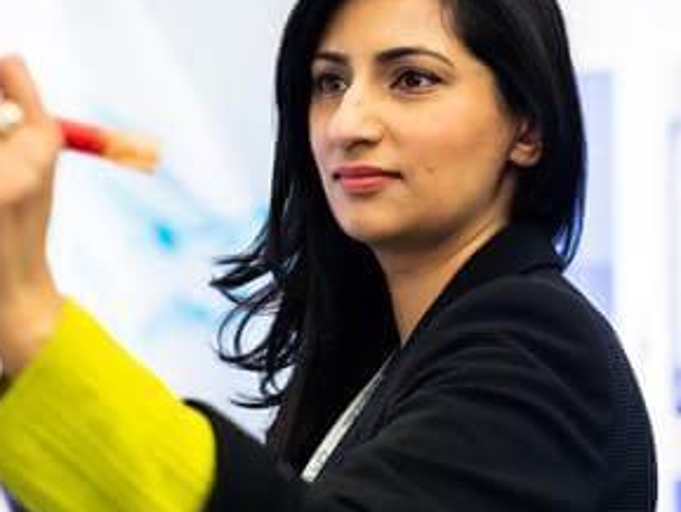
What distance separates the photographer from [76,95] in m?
5.52

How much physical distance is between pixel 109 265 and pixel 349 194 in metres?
4.53

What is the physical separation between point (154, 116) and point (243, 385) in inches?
34.9

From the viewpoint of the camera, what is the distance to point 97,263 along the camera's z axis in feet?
18.4

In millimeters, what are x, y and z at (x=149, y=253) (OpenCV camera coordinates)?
(-580, -7, 5676)

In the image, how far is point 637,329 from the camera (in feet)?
18.1

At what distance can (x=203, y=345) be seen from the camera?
569 centimetres

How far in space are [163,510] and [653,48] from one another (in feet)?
15.7

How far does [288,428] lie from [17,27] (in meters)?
4.22

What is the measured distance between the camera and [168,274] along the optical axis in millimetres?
5748

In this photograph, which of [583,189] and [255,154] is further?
[255,154]

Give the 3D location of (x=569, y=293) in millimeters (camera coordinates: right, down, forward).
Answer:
(128, 21, 1029)

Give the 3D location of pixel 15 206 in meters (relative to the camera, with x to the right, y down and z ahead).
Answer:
(-0.14, -0.02, 0.83)

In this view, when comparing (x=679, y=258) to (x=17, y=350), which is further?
(x=679, y=258)

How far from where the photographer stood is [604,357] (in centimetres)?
101

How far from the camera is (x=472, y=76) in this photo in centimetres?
112

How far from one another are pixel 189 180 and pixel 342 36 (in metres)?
4.59

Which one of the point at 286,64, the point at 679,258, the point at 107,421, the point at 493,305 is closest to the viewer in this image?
the point at 107,421

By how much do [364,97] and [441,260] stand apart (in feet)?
0.38

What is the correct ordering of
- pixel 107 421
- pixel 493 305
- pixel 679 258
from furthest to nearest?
pixel 679 258 > pixel 493 305 > pixel 107 421

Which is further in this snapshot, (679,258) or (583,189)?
(679,258)

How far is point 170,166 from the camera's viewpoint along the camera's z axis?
225 inches

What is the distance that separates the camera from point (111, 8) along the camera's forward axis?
5.46 metres
